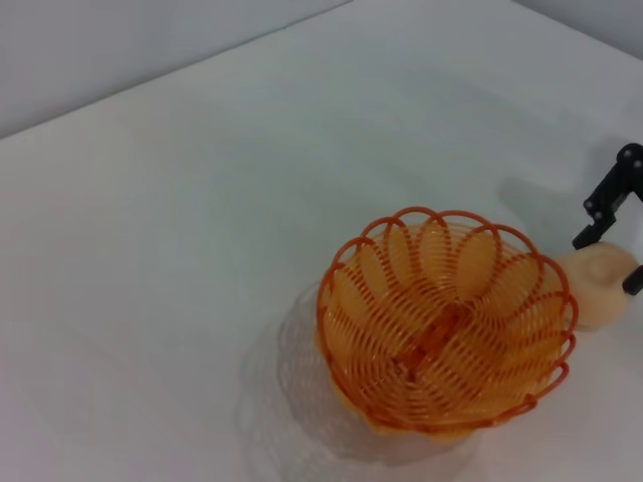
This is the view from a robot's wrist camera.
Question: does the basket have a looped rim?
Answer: yes, its rim is made of curved loops.

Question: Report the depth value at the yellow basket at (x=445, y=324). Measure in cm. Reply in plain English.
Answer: Its depth is about 39.9 cm.

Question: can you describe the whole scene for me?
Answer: a woven orange basket with a darker reddish-orange rim sits on a plain, pale surface, with a reddish-orange patch at its bottom. beside it on the right is a round, tan object with black gripper parts next to it. the rest of the surface is mostly empty.

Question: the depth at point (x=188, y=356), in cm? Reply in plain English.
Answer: It's 37.9 cm away.

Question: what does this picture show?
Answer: it shows an orange woven basket on a pale surface, with a round tan object and part of a black gripper at the right edge.

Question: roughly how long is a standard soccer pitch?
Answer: a standard soccer pitch is usually about 105 metres long.

